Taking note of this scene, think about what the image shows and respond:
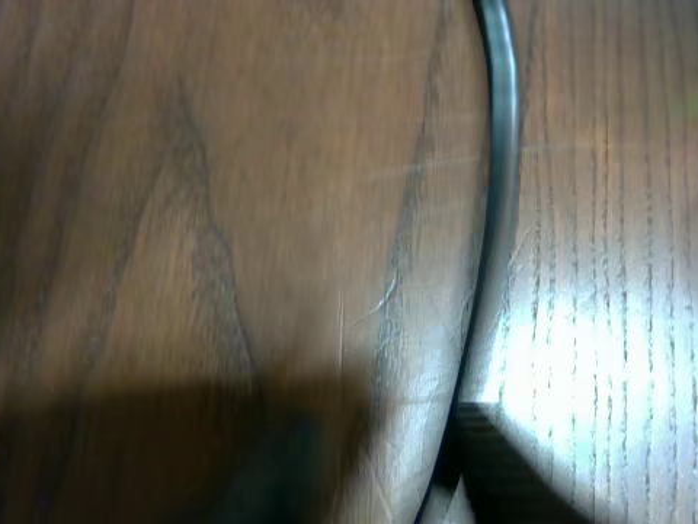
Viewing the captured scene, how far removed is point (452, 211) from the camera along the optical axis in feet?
0.42

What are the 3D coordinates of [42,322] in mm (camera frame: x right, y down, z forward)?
(-68, 14, 110)

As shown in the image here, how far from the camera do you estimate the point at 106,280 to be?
11.3 cm

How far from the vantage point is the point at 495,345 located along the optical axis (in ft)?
0.41

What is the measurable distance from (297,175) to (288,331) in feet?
0.13

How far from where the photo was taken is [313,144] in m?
0.12

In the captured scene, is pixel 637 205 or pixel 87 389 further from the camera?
pixel 637 205

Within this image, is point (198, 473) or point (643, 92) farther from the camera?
point (643, 92)

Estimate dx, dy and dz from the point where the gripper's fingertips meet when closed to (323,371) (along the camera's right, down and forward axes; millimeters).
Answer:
(-12, -7, 23)

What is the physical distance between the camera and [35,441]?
0.351 feet

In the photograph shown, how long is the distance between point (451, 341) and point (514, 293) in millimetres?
22

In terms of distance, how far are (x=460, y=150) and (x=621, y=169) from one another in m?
0.05

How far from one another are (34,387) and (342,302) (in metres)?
0.07

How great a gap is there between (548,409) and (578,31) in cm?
11.4

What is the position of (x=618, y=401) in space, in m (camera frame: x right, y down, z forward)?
(0.077, 0.039, 0.128)

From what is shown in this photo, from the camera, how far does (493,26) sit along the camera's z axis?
13.6 cm

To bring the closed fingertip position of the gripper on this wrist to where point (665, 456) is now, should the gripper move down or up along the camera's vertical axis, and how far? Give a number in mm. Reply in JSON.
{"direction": "down", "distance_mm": 22}

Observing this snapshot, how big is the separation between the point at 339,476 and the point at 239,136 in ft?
0.29

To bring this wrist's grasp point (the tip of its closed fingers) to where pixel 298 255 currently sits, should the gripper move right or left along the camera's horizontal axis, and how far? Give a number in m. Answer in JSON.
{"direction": "left", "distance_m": 0.018}

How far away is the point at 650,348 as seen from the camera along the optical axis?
13.1cm

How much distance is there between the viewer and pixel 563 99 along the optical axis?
13.7 centimetres

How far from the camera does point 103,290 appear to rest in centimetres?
11.3

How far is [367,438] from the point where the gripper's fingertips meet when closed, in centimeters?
2.4

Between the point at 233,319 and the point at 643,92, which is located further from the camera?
the point at 643,92

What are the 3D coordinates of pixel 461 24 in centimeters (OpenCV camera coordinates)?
(3.3, -6.9, 13.4)
